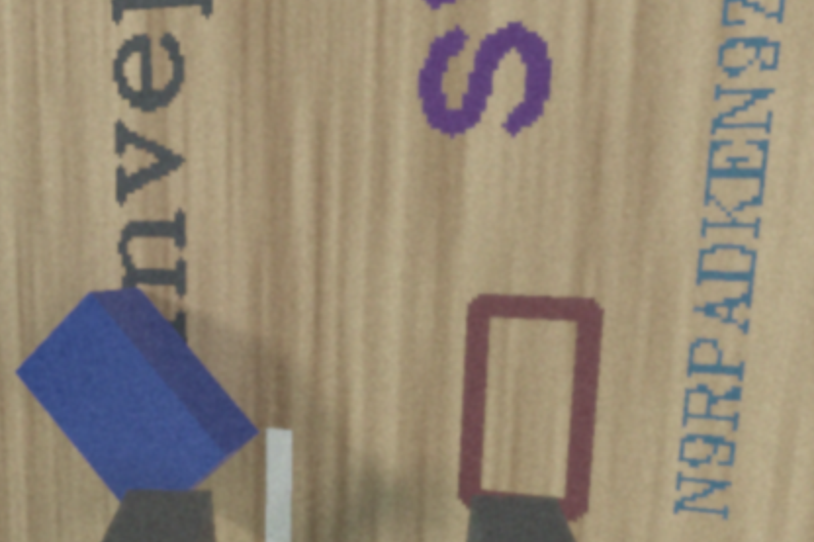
[request] How far would my fingertips travel in a straight line to get to the block? [mm]
[reply] 39
[request] Which way to point (x=711, y=16) from the tool tip, left or right?
[reply] right
[request] Is point (x=758, y=271) on the gripper's line, within 34 mm? Return a boolean.
[reply] false
[request] Check whether the end effector's approach axis comes within 10 mm of point (x=347, y=253). Return a boolean.
[reply] false
[request] In gripper-forward terms, how far away is point (x=347, y=253) from the tips? [mm]
[reply] 32
[request] With 70 mm more along my pointing direction, would I still be short of point (x=711, y=16)? Return a boolean.
[reply] false
